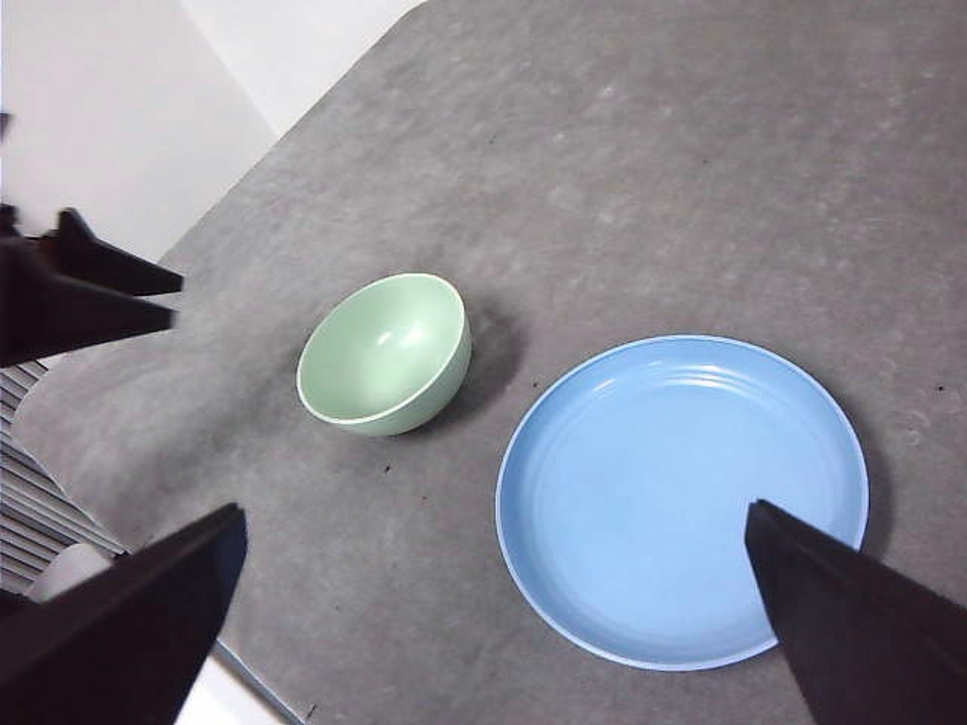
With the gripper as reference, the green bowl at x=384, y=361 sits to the left.
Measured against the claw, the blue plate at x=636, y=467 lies right.
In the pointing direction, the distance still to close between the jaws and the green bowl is 408 mm.
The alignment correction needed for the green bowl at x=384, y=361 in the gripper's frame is 90 mm to the left and 128 mm down.
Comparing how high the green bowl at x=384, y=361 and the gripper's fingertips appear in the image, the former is higher.
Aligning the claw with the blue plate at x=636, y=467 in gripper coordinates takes 84 mm to the right and 136 mm down.
